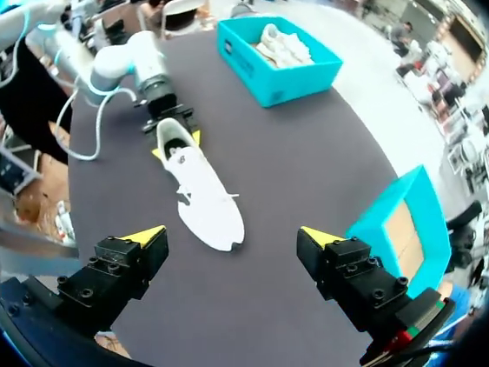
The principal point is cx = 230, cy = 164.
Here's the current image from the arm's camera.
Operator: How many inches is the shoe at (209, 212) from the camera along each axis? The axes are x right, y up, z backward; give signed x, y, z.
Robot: (-1.7, -3.5, -12.6)
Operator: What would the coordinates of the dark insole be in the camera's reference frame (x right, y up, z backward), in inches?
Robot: (-5.1, 1.8, -16.0)
